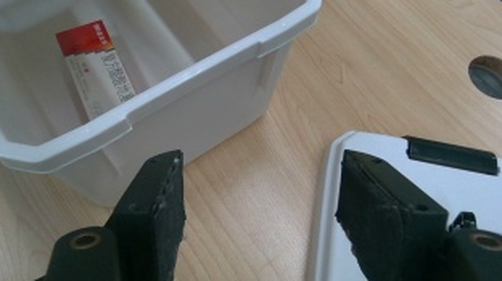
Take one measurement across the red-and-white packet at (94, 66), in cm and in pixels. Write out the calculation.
True span ≈ 3.8 cm
Edges: (73, 77), (118, 56)
Span in the image = √((118 − 73)² + (77 − 56)²) = 50 px
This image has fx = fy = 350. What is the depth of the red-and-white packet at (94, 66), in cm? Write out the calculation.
Distance from the camera = focal length × true span / span in the image = 350 × 3.8 / 50 = 26.6 cm
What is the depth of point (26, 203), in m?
0.26
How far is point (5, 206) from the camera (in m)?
0.26
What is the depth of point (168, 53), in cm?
31.4
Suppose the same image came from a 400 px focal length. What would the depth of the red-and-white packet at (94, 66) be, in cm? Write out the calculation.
Distance from the camera = focal length × true span / span in the image = 400 × 3.8 / 50 = 30.4 cm
